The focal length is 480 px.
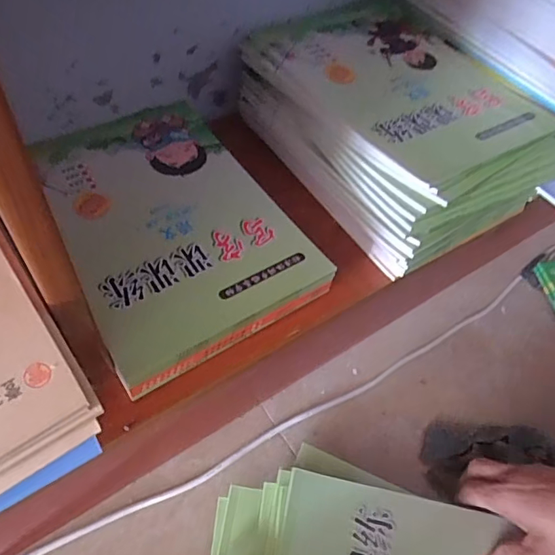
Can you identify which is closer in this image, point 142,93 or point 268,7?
point 142,93

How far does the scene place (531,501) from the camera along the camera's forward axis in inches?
13.07

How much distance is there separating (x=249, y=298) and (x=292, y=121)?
0.202 m

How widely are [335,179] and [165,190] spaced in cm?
15.6

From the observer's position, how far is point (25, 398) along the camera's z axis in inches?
9.17

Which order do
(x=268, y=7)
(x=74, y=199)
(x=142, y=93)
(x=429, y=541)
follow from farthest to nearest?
(x=268, y=7) > (x=142, y=93) > (x=74, y=199) > (x=429, y=541)

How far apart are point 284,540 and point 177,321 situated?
0.190 m

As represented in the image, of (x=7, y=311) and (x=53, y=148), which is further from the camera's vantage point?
(x=53, y=148)

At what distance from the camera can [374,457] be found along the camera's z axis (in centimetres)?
48.9

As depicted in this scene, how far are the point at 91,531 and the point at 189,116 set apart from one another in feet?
1.324

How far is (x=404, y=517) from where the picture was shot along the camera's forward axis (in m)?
0.379

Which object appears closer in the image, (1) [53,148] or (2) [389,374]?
(1) [53,148]

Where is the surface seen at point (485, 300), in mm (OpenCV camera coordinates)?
(273, 30, 627)

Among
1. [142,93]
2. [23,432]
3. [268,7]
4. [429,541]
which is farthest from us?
[268,7]

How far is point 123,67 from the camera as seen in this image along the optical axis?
1.462 ft

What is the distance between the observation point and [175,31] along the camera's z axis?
456 millimetres

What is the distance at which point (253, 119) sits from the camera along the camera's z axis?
525 millimetres

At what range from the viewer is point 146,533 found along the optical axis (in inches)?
16.66

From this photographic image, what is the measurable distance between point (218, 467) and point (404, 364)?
232 mm

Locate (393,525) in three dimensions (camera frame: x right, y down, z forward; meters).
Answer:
(0.091, 0.195, 0.376)

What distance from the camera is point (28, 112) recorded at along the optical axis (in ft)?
1.405

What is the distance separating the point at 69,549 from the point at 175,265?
0.259 meters

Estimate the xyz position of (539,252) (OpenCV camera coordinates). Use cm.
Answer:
(37.2, -3.5, 68.0)
